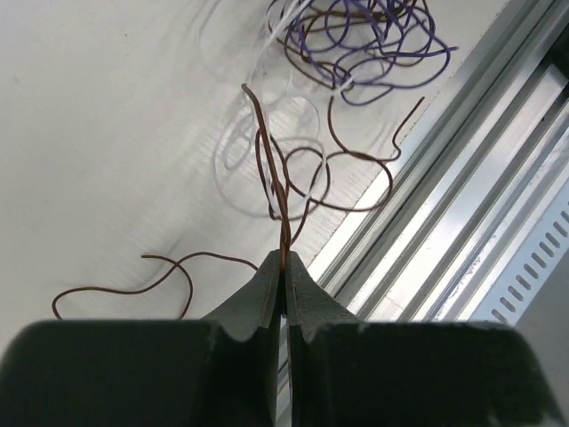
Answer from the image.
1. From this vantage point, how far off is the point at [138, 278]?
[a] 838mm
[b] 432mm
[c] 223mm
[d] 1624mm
[c]
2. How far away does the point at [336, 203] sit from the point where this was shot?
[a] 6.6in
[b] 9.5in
[b]
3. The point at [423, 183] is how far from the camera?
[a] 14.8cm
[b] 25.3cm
[b]
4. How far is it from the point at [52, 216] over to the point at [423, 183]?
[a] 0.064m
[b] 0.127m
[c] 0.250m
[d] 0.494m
[c]
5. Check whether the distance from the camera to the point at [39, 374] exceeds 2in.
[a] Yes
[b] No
[b]
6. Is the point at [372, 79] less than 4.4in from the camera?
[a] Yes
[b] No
[b]
